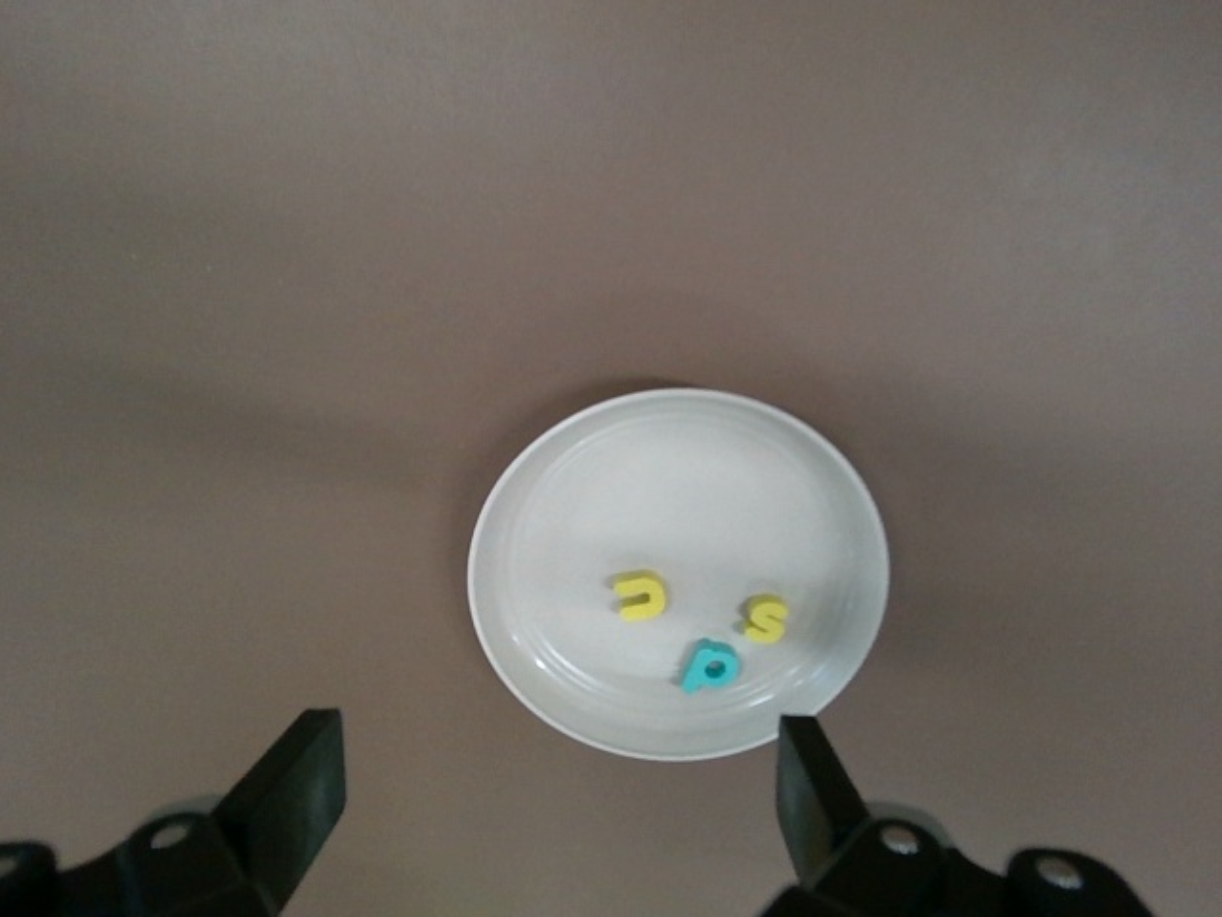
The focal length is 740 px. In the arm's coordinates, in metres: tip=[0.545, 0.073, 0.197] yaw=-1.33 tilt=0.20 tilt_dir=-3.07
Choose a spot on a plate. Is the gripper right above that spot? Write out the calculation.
Plate: pixel (571, 497)
Where the gripper would land: (601, 460)
Error right in the image ≈ -0.014 m
Error up in the image ≈ -0.019 m
Image right, in the arm's axes = (cos(yaw), sin(yaw)) = (cos(-1.33), sin(-1.33)) = (0.238, -0.971)
Image up, in the arm's axes = (-sin(yaw), cos(yaw)) = (0.971, 0.238)
Move = error right × image right + error up × image up = -0.014 × (0.238, -0.971) + (-0.019) × (0.971, 0.238) = (-0.022, 0.009) m
Target = tip + move = (0.545, 0.073) + (-0.022, 0.009) = (0.523, 0.082) m
Distance to move = √((-0.022)² + 0.009²) = 0.024 m
Lined up (within 0.02 m)? 0.024 ≥ 0.02, so no
